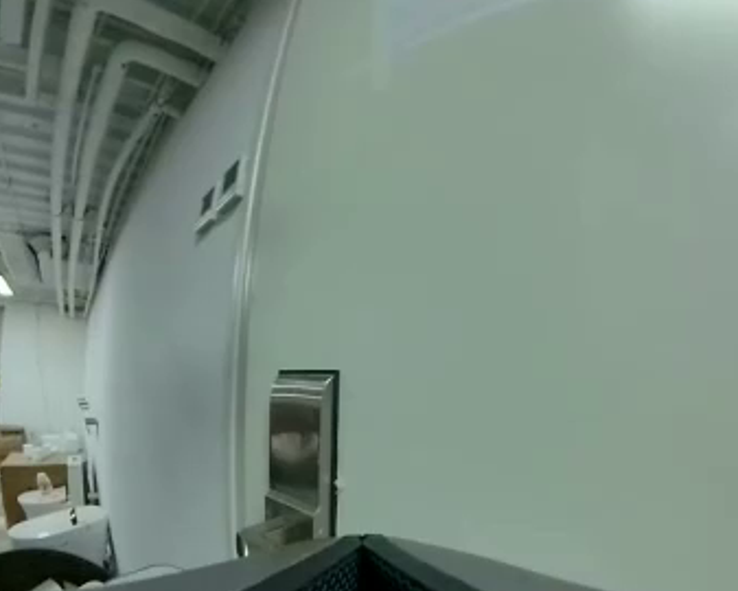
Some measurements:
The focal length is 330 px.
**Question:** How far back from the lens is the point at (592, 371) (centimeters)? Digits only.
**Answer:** 13.6

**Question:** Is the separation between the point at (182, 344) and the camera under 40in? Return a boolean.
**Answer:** true

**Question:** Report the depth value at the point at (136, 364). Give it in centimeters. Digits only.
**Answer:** 101.3

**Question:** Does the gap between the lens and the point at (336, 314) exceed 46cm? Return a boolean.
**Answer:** false

